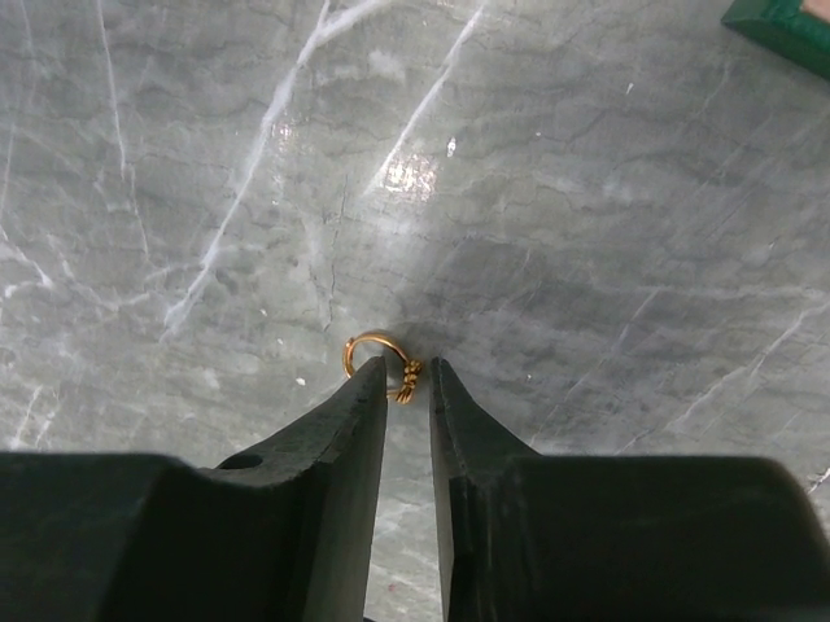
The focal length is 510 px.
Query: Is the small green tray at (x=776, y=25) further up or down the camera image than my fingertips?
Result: up
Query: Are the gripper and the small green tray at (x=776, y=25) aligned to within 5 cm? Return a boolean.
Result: false
